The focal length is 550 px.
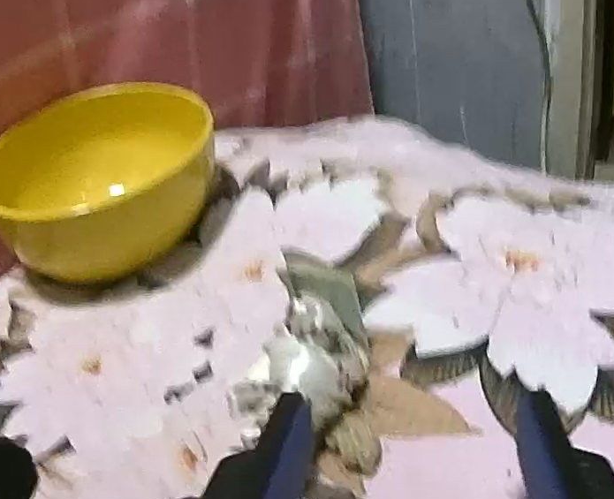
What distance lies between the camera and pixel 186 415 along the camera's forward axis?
200 mm

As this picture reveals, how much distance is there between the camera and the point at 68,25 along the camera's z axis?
12.03 inches

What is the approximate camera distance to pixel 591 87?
0.57 m

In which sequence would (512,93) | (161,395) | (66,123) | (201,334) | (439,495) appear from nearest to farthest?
(439,495) → (161,395) → (201,334) → (66,123) → (512,93)

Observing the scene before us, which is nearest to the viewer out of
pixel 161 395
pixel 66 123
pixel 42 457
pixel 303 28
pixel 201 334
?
pixel 42 457

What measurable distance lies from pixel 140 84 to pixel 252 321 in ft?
0.73

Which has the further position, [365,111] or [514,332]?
[365,111]

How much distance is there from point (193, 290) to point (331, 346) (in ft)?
0.35

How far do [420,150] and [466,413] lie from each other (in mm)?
172

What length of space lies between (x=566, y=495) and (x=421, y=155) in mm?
237

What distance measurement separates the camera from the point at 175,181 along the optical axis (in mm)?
254

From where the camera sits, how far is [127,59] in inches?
13.79

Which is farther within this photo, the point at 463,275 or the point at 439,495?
the point at 463,275

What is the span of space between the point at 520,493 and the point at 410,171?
171 mm

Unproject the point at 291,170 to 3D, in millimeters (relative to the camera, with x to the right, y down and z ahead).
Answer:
(-9, -44, 304)

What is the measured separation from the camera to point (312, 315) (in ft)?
0.57

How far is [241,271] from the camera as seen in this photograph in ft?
0.85

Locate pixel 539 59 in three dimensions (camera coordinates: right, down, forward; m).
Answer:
(0.257, -0.222, 0.553)

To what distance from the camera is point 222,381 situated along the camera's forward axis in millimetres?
212

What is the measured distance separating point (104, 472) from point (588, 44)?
0.63m

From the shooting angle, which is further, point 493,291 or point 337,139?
point 337,139

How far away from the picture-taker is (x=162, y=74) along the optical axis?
377 millimetres

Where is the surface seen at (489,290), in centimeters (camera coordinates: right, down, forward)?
(6.9, 1.5, 19.6)
